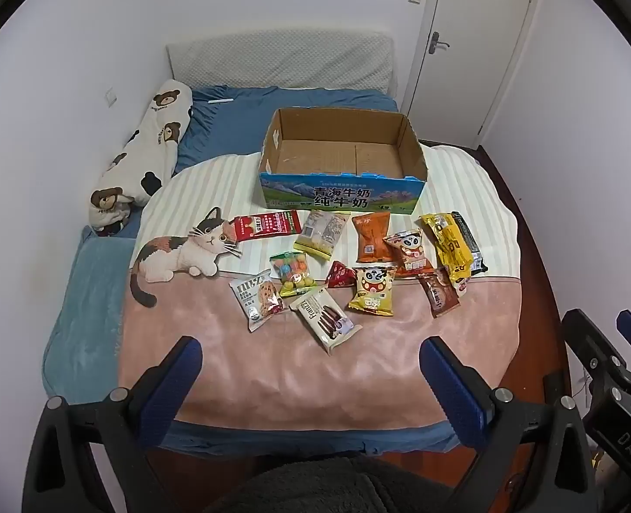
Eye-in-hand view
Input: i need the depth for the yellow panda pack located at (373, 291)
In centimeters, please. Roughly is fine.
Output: 53
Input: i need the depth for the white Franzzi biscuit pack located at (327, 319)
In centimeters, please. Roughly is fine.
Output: 50
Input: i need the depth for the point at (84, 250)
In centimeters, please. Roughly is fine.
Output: 72
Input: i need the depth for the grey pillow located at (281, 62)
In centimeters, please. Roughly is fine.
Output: 134
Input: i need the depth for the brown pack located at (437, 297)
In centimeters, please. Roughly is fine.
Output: 54
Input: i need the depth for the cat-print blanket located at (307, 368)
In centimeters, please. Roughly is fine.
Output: 47
